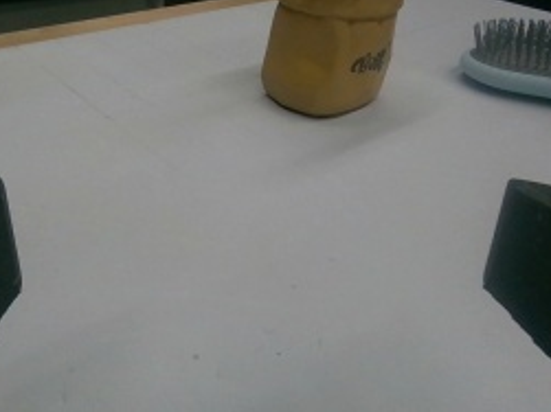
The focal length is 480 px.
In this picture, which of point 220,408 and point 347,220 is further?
point 347,220

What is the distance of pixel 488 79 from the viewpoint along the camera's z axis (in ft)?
1.19

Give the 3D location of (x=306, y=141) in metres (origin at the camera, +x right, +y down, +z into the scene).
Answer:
(0.017, -0.037, 0.280)

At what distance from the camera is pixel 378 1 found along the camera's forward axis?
0.911 feet

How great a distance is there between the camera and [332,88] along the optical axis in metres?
0.29

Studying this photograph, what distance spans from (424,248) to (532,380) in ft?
0.22

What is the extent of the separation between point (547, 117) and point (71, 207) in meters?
0.31

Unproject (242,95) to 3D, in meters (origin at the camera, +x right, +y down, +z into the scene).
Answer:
(-0.023, -0.075, 0.325)

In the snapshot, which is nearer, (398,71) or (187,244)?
(187,244)

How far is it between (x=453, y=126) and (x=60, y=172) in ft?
0.78

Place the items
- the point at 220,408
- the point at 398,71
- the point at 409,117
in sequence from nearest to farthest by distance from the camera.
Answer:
the point at 220,408, the point at 409,117, the point at 398,71

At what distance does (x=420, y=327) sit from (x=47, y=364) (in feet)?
0.42

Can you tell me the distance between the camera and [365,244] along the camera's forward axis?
21.0cm

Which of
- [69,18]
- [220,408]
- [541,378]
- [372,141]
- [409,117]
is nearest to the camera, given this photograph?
[220,408]

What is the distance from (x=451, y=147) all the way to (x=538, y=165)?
4.7 cm

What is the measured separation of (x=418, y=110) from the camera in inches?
12.95

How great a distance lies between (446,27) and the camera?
0.49m

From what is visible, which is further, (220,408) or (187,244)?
(187,244)

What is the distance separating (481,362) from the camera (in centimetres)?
16.7

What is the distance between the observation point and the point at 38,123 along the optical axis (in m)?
0.27

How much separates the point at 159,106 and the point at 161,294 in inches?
6.37

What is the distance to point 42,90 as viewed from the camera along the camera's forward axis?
0.999 ft

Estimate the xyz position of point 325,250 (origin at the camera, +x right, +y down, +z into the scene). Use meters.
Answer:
(0.021, 0.019, 0.205)
